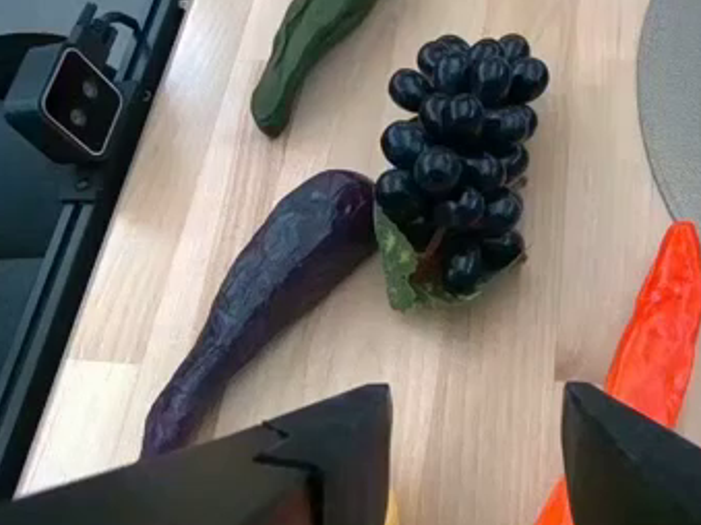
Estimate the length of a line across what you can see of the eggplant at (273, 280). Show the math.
Physical span ≈ 13.2 cm
Endpoints: (152, 405), (370, 182)
Span in the image = √((370 - 152)² + (405 - 182)²) = 312 px
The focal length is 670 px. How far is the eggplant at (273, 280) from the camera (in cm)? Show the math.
Distance = focal length · physical span / span in the image = 670 · 13.2 / 312 = 28.3 cm
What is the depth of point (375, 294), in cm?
29.5
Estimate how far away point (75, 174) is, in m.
0.349
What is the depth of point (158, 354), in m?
0.306
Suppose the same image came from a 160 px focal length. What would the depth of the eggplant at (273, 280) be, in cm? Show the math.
Distance = focal length · physical span / span in the image = 160 · 13.2 / 312 = 6.8 cm
